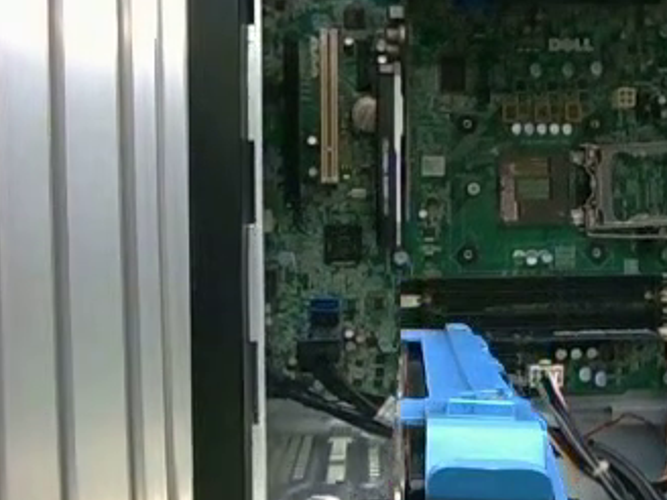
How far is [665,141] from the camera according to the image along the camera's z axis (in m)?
0.45

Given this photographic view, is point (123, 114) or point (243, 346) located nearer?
point (243, 346)

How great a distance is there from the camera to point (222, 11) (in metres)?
0.30

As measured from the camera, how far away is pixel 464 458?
11.7 centimetres

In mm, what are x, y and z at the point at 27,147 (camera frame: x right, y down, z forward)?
(-178, -60, 487)

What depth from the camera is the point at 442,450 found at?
11.9cm

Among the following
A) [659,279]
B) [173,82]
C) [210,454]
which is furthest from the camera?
[173,82]

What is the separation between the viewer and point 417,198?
18.10 inches

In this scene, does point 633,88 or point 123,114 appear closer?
point 633,88

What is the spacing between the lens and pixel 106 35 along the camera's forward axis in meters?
0.48

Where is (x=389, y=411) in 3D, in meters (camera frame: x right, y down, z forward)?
(0.027, 0.078, 0.391)

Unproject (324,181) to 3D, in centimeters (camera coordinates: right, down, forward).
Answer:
(-0.4, -3.8, 45.7)

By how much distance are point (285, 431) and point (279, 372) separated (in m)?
0.05

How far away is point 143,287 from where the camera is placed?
0.49 m

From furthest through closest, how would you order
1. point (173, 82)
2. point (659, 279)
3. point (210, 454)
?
point (173, 82) → point (659, 279) → point (210, 454)

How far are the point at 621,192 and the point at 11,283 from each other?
0.36 metres

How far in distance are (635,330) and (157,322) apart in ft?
0.91

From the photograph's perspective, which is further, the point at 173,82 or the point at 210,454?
the point at 173,82

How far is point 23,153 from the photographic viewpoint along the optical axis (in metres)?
0.49

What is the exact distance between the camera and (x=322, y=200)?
0.46 metres

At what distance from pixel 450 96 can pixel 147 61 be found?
180mm

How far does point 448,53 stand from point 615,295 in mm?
169

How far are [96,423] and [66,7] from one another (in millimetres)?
245
